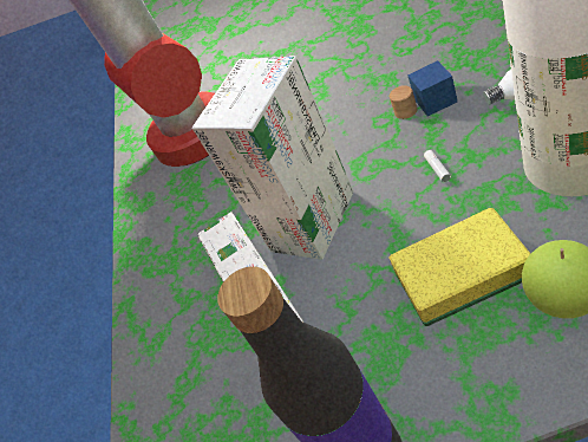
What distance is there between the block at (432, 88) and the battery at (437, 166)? about 10.2cm
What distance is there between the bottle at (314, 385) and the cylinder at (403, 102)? about 42.7cm
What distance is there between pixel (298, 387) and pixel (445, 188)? about 33.6cm
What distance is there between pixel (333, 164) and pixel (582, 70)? about 24.3cm
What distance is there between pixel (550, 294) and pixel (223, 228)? about 32.8cm
